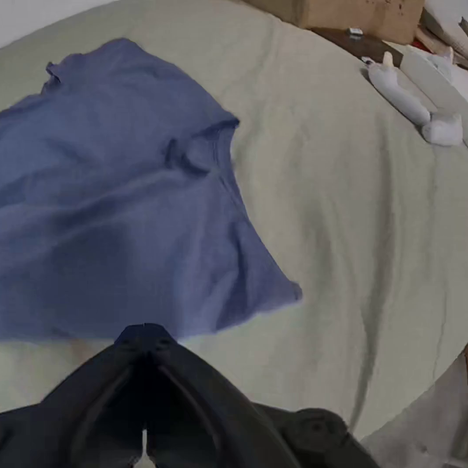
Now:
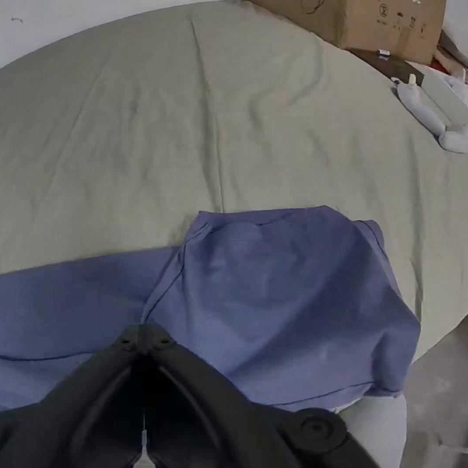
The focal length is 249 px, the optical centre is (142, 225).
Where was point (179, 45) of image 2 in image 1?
[109, 41]
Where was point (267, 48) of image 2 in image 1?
[208, 34]
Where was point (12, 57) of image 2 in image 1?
out of view
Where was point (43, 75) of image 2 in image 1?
out of view
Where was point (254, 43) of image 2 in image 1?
[194, 30]
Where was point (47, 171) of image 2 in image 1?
out of view
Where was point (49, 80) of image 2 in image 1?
out of view
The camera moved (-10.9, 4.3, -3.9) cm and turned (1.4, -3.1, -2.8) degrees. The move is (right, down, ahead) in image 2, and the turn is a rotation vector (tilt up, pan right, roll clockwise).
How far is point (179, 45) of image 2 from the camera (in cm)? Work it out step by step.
In image 1: (109, 41)
Lens distortion: too large to triangulate
Estimated depth ≈ 46.9 cm
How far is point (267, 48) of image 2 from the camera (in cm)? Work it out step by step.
In image 1: (208, 34)
Lens distortion: too large to triangulate
Estimated depth ≈ 40.1 cm
